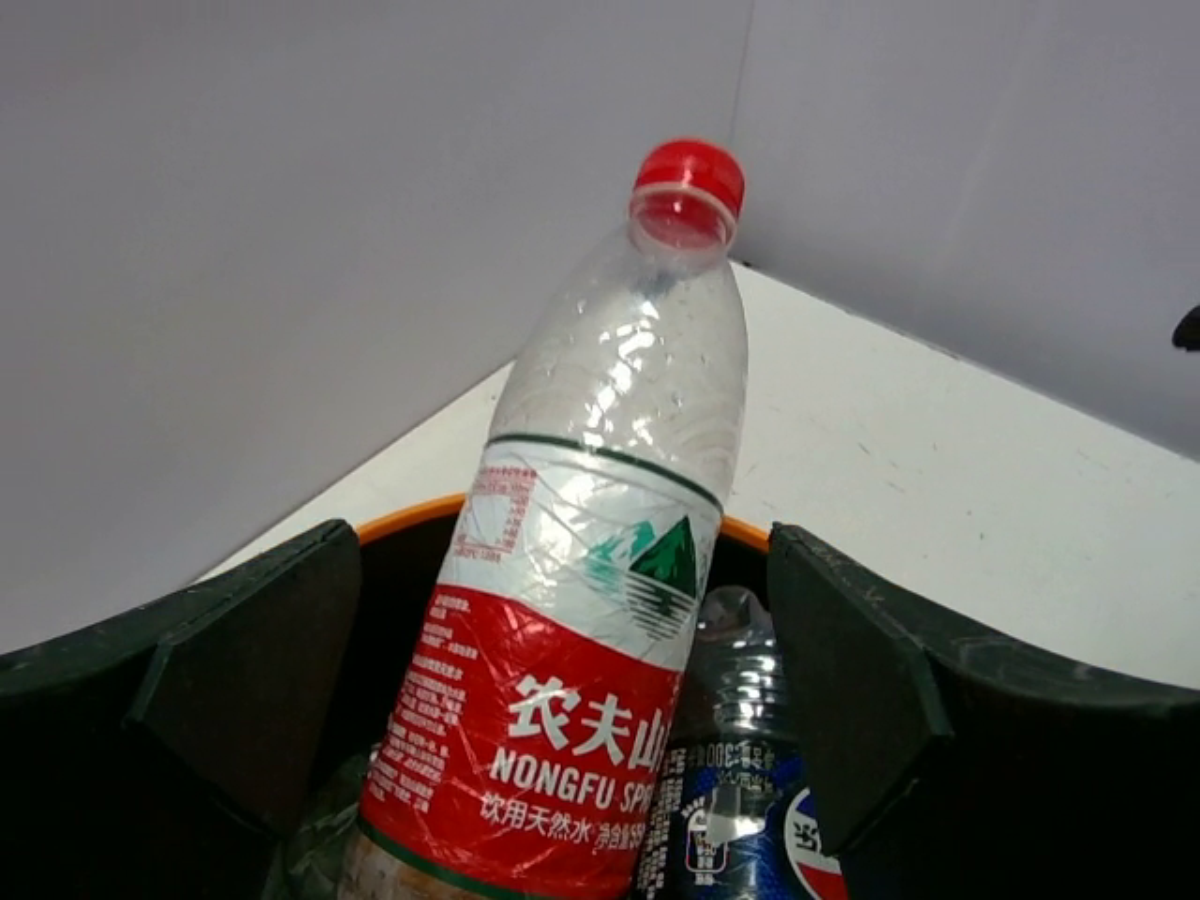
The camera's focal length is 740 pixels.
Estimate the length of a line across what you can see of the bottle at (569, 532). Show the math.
Actual size ≈ 5.7 cm
Edges: (465, 506), (707, 568)
Size in pixels = √((707 − 465)² + (568 − 506)²) = 250 px
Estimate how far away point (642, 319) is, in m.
0.177
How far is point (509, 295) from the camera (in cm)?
61.2
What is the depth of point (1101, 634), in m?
0.482
